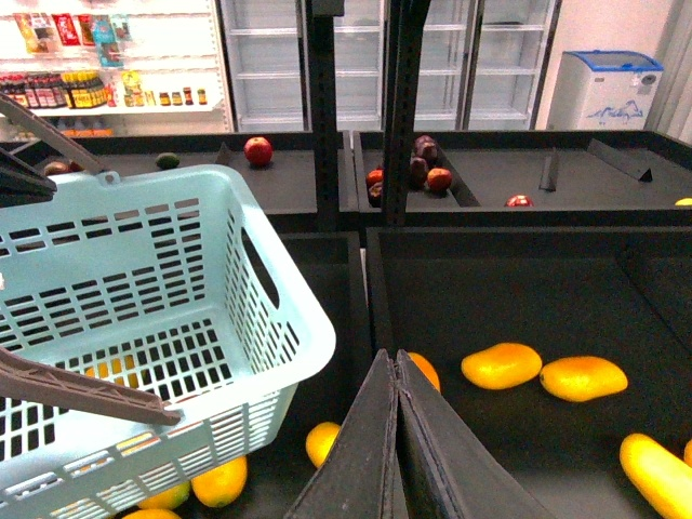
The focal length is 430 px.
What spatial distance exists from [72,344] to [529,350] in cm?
62.1

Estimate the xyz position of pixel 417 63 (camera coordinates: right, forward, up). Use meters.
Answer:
(0.130, 0.785, 0.369)

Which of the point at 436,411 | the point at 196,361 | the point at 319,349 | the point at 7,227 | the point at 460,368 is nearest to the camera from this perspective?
the point at 436,411

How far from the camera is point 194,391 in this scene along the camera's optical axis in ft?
1.569

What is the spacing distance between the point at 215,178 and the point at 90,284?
0.630ft

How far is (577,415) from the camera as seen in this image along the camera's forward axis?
1.973ft

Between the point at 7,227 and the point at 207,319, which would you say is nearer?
the point at 7,227

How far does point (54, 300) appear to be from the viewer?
46.6 centimetres

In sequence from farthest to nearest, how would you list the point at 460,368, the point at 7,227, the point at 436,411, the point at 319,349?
the point at 460,368 → the point at 7,227 → the point at 319,349 → the point at 436,411

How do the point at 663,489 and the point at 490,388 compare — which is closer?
the point at 663,489

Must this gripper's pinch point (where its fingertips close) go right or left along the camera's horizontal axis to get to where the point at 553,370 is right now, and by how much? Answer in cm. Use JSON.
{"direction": "right", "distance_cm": 29.5}

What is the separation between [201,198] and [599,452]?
588 millimetres

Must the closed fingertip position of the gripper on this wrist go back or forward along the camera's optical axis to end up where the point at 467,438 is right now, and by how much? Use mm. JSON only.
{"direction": "back", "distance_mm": 30}

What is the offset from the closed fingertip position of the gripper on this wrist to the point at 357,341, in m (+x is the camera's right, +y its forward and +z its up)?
(0.009, 0.579, -0.098)

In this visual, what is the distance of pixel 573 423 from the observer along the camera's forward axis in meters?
0.591

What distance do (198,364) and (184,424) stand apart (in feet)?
0.878

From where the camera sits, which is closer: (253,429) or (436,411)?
(436,411)

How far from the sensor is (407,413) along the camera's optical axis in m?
0.077

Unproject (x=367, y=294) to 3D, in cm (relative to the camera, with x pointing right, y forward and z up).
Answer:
(3.8, 81.9, -5.7)

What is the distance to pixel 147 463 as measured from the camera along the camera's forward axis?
319 mm

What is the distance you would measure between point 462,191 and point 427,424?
1213 millimetres

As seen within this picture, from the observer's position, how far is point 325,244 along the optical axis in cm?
92.5

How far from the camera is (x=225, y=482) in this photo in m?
0.488

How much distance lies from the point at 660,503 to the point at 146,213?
2.135 ft

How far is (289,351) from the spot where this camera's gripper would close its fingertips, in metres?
0.290

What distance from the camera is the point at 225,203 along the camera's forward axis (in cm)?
48.5

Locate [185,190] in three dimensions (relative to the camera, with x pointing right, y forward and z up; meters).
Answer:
(-0.176, 0.469, 0.081)
